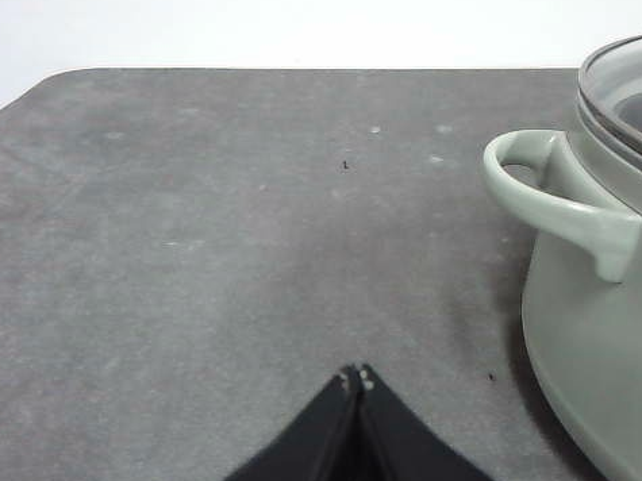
Depth reading at pixel x=316, y=122?
[a] 60 centimeters
[b] 88 centimeters
Answer:
a
What's the camera's distance to pixel x=481, y=320?
[a] 33 centimeters
[b] 20 centimeters
[c] 12 centimeters
Answer:
a
What's the distance from my viewpoint to pixel x=43, y=404?
[a] 29 centimeters
[b] 14 centimeters
Answer:
a
